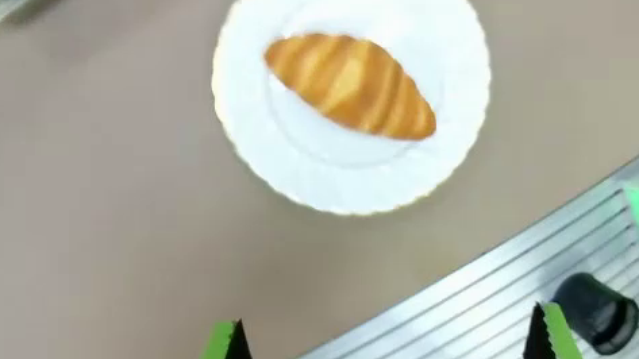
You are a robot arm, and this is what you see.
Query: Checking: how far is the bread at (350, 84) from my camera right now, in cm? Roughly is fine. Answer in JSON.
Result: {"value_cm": 35}
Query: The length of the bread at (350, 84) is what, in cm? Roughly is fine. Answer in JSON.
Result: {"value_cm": 13}
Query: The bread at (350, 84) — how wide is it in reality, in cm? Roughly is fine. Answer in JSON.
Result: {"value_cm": 7}
